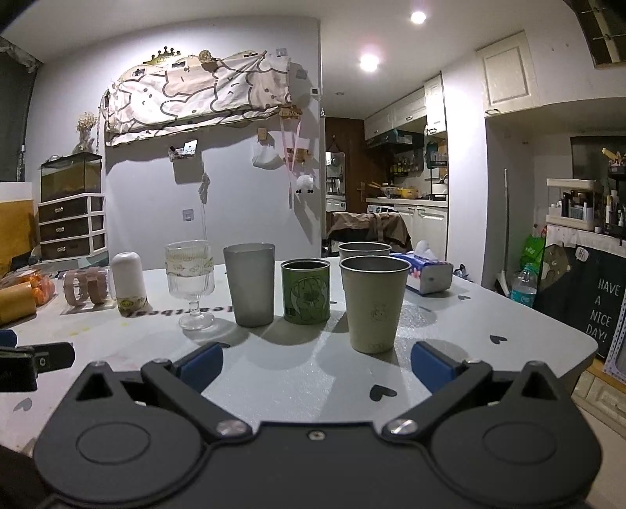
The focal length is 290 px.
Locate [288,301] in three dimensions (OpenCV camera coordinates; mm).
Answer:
(-44, 42, 416)

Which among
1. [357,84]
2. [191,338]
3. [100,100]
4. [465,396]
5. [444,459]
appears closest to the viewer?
[444,459]

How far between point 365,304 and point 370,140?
3417 mm

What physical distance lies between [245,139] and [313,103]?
15.03 inches

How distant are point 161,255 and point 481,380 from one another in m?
1.463

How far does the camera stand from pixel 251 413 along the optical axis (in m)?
0.230

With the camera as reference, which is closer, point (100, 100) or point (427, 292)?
point (427, 292)

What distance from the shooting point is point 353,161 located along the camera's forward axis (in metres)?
3.444

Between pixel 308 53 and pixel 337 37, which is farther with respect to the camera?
pixel 337 37

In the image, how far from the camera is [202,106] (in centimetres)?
112.5

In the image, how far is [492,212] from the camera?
5.146 ft

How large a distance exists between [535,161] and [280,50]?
71.37 inches

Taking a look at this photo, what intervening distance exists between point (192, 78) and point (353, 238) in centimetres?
115.5

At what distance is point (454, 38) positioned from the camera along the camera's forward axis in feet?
3.956

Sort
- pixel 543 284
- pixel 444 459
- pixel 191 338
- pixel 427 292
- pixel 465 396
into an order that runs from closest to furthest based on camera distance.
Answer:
pixel 444 459 < pixel 465 396 < pixel 191 338 < pixel 427 292 < pixel 543 284

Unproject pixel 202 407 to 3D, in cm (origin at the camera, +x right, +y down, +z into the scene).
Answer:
(-2.9, 3.3, 6.2)

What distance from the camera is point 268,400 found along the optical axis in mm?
249

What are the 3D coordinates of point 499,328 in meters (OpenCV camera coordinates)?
(0.265, 0.083, 0.365)

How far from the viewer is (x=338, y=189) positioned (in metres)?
3.498

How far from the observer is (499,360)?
0.284 meters

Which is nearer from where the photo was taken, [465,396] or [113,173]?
[465,396]

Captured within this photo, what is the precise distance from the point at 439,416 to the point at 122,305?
0.545m

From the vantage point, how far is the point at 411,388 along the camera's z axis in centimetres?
26.0
